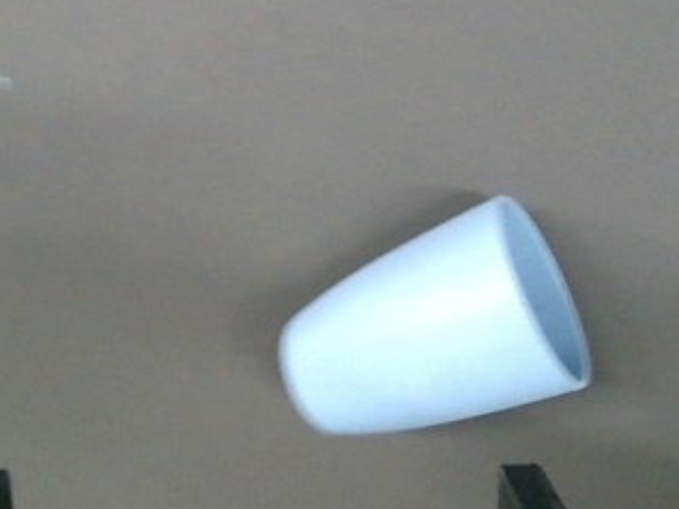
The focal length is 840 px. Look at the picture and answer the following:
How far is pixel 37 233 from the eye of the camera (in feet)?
1.350

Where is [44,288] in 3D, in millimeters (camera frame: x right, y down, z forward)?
(-150, 17, 419)

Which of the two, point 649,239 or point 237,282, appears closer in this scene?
point 649,239

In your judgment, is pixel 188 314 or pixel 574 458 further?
pixel 188 314

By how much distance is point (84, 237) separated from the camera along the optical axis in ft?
1.332

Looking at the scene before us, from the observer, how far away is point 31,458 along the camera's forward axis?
0.446m

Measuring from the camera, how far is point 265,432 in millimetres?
409

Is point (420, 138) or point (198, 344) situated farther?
point (198, 344)

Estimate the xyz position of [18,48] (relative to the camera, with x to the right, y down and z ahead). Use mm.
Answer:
(-154, -99, 389)

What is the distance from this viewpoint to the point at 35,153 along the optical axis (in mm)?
401

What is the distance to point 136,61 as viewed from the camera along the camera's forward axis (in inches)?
14.84

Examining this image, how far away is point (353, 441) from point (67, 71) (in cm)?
22.1

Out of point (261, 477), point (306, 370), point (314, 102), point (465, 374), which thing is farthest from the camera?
point (261, 477)

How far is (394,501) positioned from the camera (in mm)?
402

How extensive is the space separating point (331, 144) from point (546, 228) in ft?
0.324

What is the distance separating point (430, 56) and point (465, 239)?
0.284 ft

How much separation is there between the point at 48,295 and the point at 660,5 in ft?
1.024

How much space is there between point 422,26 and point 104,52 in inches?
5.84

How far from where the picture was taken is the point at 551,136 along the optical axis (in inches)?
13.52

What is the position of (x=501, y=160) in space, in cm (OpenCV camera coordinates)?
(6.8, -4.0, 35.1)

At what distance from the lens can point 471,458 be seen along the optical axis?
0.387 meters

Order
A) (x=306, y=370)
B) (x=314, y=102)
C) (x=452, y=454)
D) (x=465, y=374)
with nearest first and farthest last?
(x=465, y=374) → (x=306, y=370) → (x=314, y=102) → (x=452, y=454)

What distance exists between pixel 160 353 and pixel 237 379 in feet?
0.136
